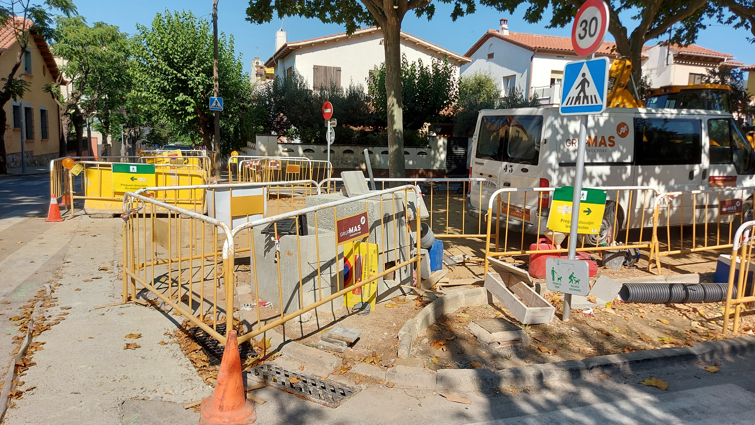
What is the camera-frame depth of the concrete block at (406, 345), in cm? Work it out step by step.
Opposite edges: (407, 332), (403, 358)
True size across the line of sight ≈ 22.9 cm
Apparent size = √((407 - 403)² + (358 - 332)²) = 26 px
Focal length ≈ 500 px
Depth = focal length · true size / apparent size = 500 · 22.9 / 26 = 440.4 cm
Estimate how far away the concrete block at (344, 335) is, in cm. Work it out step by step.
Opposite edges: (328, 330), (359, 336)
True size across the line of sight ≈ 28.7 cm
Apparent size = √((359 - 328)² + (336 - 330)²) = 32 px
Depth = focal length · true size / apparent size = 500 · 28.7 / 32 = 448.4 cm
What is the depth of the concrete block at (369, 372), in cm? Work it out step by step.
Opposite edges: (352, 366), (385, 375)
True size across the line of sight ≈ 27.4 cm
Apparent size = √((385 - 352)² + (375 - 366)²) = 34 px
Depth = focal length · true size / apparent size = 500 · 27.4 / 34 = 402.9 cm
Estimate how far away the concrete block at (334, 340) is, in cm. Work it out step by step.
Opposite edges: (320, 337), (348, 345)
True size across the line of sight ≈ 25.4 cm
Apparent size = √((348 - 320)² + (345 - 337)²) = 29 px
Depth = focal length · true size / apparent size = 500 · 25.4 / 29 = 437.9 cm
